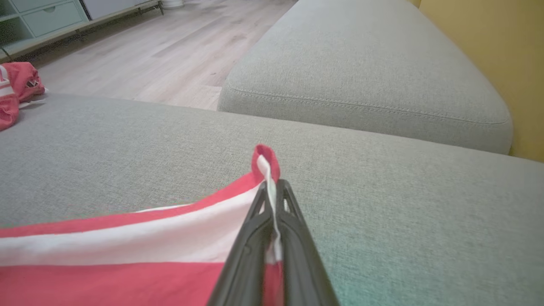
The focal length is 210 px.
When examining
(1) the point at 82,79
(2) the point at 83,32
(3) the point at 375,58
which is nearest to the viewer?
(3) the point at 375,58

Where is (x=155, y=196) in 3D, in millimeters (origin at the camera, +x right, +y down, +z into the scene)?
(-93, 21, 166)

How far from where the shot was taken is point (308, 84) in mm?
373

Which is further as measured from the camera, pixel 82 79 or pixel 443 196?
pixel 82 79

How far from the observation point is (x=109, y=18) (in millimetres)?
1817

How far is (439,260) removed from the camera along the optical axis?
0.427 ft

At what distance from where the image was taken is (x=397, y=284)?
0.121m

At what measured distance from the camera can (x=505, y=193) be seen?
0.561 feet

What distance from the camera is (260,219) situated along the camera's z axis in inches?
3.08

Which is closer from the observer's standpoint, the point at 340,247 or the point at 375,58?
the point at 340,247

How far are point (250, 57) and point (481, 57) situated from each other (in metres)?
0.550

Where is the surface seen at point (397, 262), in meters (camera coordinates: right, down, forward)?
(0.079, 0.058, 0.130)

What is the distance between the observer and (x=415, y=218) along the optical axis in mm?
152

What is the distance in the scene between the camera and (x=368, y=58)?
0.404m

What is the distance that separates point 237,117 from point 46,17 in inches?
84.75

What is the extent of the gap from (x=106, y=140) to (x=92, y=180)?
0.212ft

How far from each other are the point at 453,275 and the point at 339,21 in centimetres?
65.9

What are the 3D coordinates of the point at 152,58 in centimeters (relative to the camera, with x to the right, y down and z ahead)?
(-83.3, -77.3, 142.8)

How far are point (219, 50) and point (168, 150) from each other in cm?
155.2

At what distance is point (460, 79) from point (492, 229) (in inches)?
13.97

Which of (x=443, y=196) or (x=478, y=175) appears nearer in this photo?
(x=443, y=196)

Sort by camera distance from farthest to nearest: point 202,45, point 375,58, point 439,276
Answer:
point 202,45 → point 375,58 → point 439,276

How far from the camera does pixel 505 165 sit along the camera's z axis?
0.660 ft
